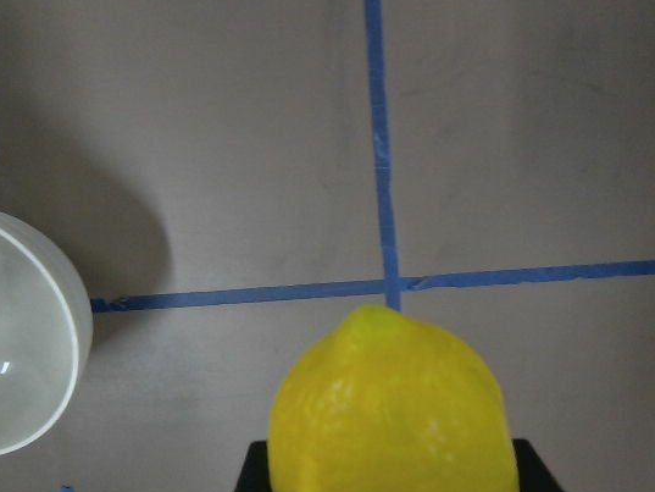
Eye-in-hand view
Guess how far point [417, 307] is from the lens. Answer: 0.373 m or so.
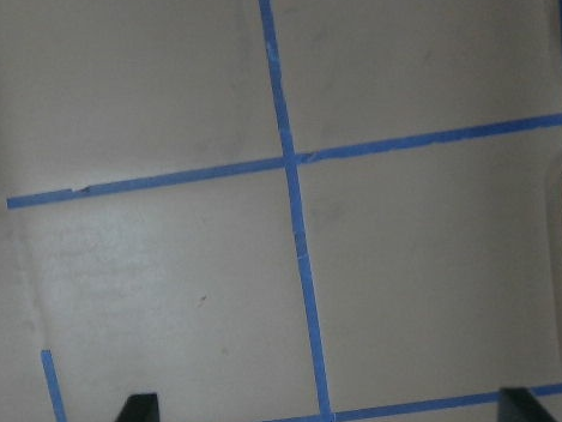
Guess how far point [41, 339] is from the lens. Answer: 0.511 m or so.
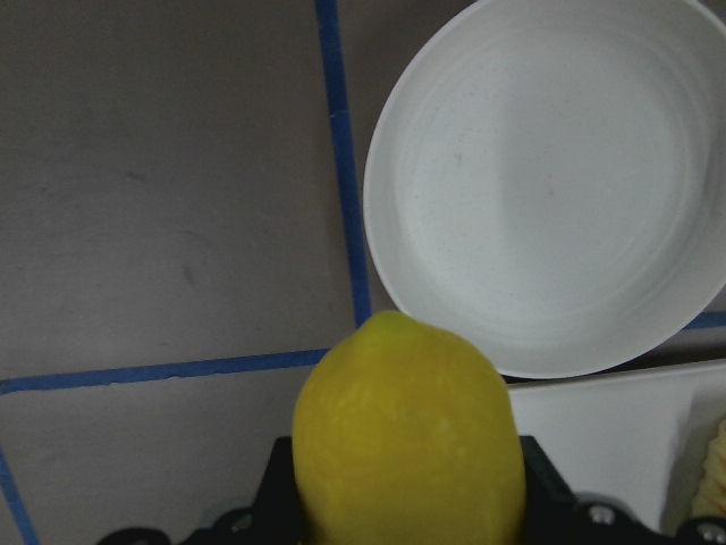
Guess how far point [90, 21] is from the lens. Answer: 0.248 m or so.
